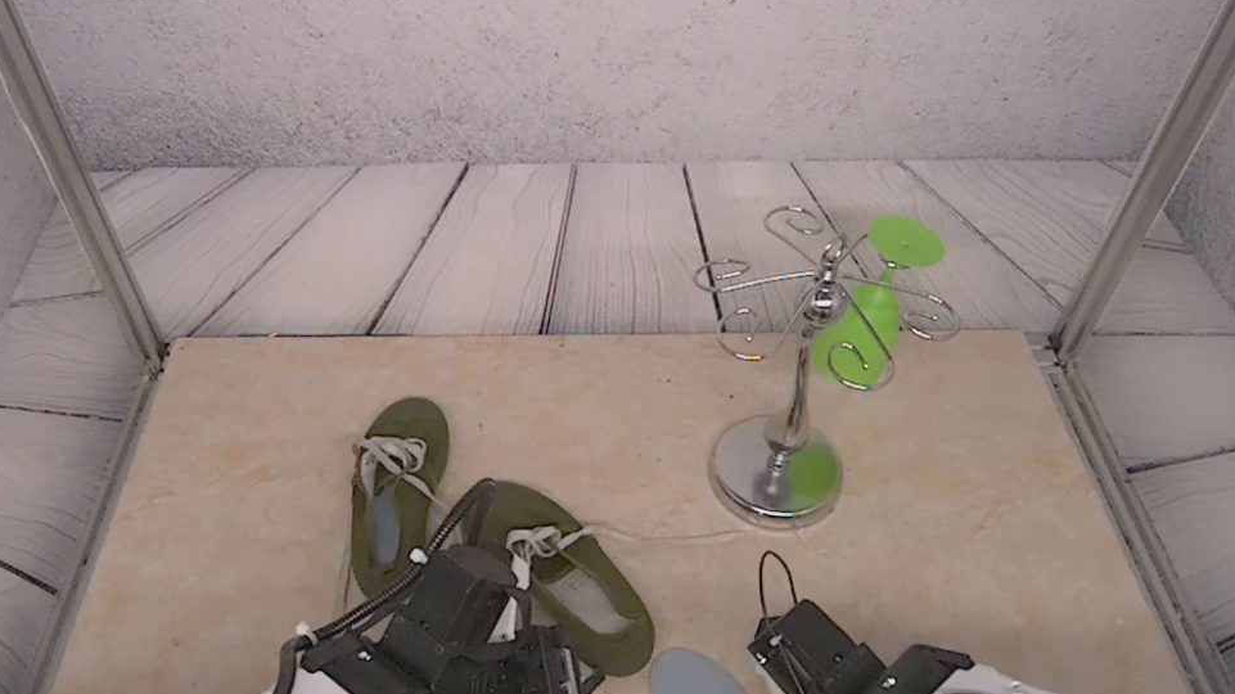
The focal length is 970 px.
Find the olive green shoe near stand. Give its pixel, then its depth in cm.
(558, 560), 95.3 cm
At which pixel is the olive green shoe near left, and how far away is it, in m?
(396, 465), 1.024 m
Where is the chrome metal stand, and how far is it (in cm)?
(785, 467), 107.8 cm
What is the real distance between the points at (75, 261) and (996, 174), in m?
1.05
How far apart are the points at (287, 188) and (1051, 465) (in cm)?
93.0
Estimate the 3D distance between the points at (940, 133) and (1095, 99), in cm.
15.7
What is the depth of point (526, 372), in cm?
122.5
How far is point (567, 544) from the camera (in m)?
0.97
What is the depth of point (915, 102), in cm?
102.5
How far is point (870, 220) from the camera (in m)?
1.14
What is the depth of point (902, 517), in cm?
107.1
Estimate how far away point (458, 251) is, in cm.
116.8
